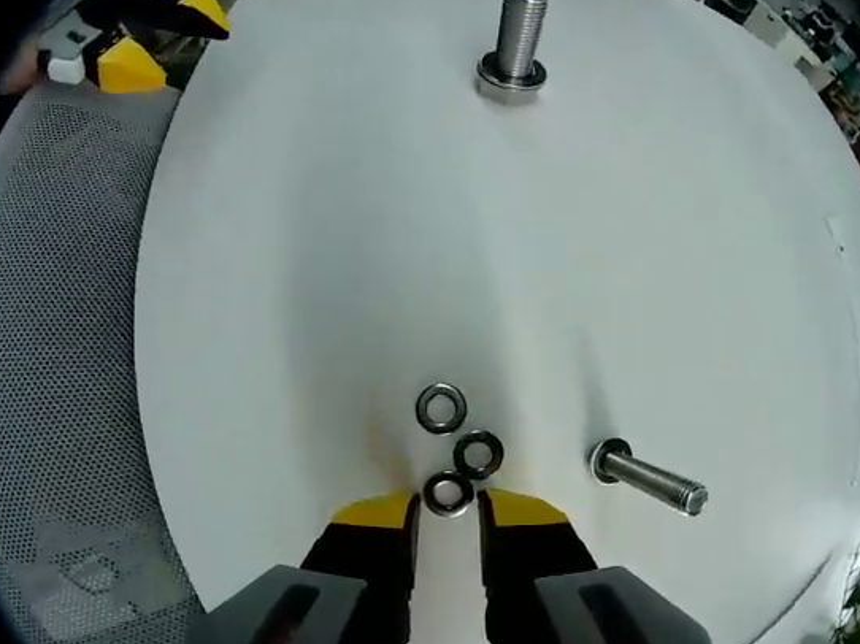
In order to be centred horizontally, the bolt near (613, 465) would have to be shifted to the left.
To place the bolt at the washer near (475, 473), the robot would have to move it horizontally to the left in the image.
